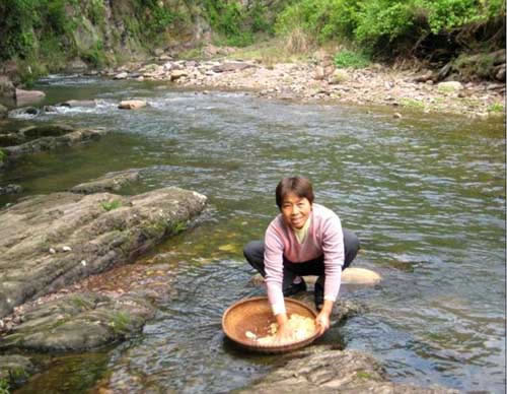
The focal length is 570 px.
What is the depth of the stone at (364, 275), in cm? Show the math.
Edge pixels: (341, 275), (381, 276)
Actual span ≈ 32.1 cm
Apparent span = √((381 - 341)² + (276 - 275)²) = 40 px
Depth = focal length × actual span / apparent span = 570 × 32.1 / 40 = 457.4 cm
